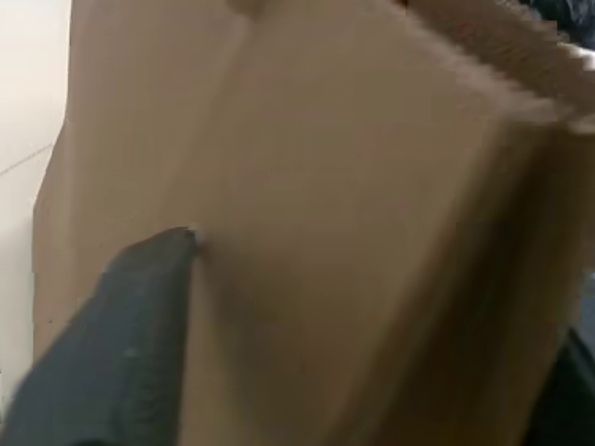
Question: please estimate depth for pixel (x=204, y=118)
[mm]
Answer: 104

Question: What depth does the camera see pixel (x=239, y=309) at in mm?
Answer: 89

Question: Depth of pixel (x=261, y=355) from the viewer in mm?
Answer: 83

